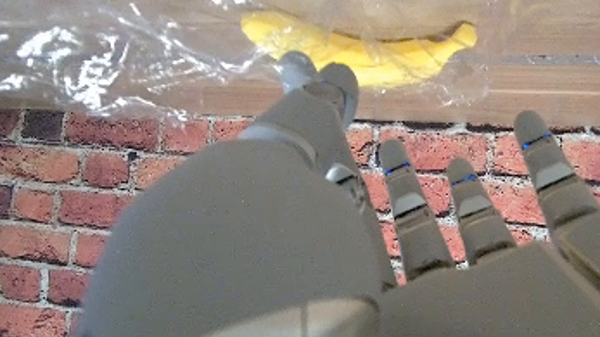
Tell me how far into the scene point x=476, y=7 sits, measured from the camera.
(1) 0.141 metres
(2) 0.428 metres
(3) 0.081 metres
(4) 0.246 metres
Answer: (4) 0.246 metres
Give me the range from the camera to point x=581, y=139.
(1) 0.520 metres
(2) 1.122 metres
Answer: (1) 0.520 metres
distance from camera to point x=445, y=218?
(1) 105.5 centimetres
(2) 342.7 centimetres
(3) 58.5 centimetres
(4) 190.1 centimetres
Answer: (3) 58.5 centimetres
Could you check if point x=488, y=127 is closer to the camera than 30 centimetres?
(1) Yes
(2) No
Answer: (2) No
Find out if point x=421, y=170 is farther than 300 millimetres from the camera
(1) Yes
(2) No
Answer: (1) Yes
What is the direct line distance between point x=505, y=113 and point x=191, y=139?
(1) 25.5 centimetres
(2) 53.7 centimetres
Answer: (2) 53.7 centimetres
